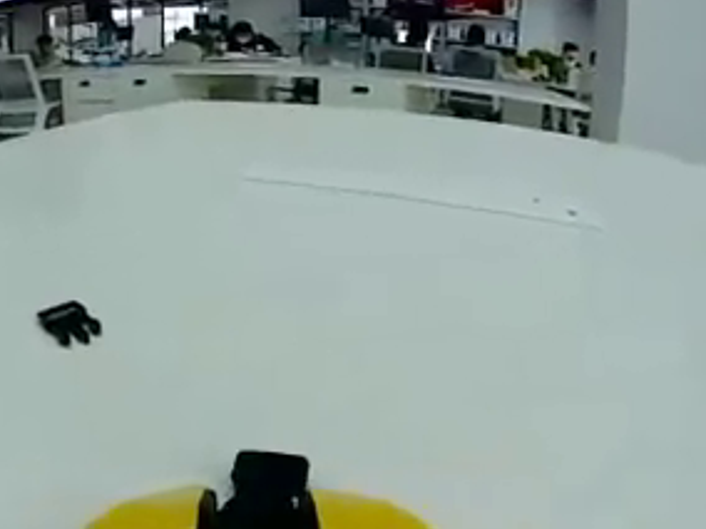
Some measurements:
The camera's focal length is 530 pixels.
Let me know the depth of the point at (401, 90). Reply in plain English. I'd estimate 226 cm.
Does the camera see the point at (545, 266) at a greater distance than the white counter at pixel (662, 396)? Yes.
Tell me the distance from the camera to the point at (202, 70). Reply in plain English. Looks like 257 cm.
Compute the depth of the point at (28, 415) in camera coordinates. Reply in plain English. I'd estimate 16 cm.
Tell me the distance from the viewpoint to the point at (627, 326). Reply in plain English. Its depth is about 26 cm.
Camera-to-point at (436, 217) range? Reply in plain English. About 39 cm from the camera.
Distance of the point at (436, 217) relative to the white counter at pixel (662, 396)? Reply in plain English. That's roughly 23 cm.
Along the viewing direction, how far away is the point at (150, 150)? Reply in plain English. Depth: 57 cm.
